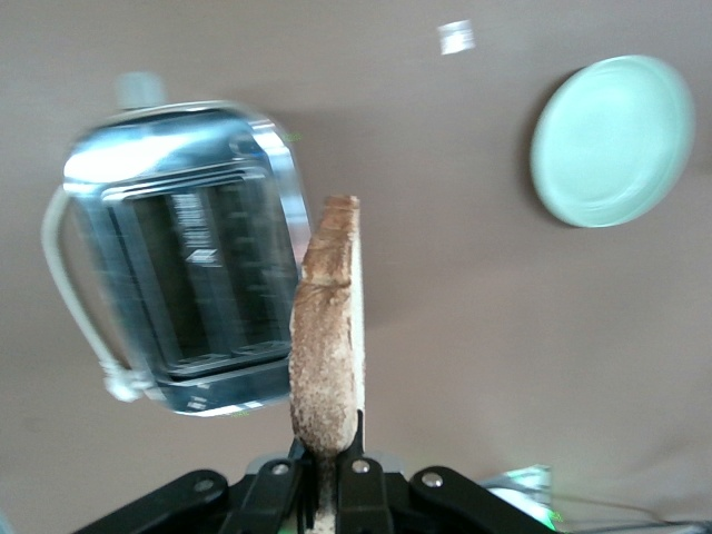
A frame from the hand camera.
Guess how far the toaster @ (184, 250) is from the lens. Give it in cm. Tell me briefly. Answer: About 32.3cm.
Let me know the depth of the slice @ (327, 323). Give it in cm. Tell me briefly. Answer: Somewhere near 13.0cm.
Please estimate how far the slice @ (327, 323) lies from the toaster @ (184, 250). Give it in cm. Tell me briefly. Answer: I'd say 23.1cm.
How far are pixel (289, 31) and pixel (129, 58) from each other? Give it in cm. Tell me briefly. Answer: It comes to 16.4cm.
What's the distance from my viewpoint to pixel (243, 455)? Give it in cm. Tell me briefly. Answer: The depth is 60.3cm.
How far back from the lens is pixel (658, 29)? Give it in cm. Tell me briefly. Answer: Approximately 50.4cm.
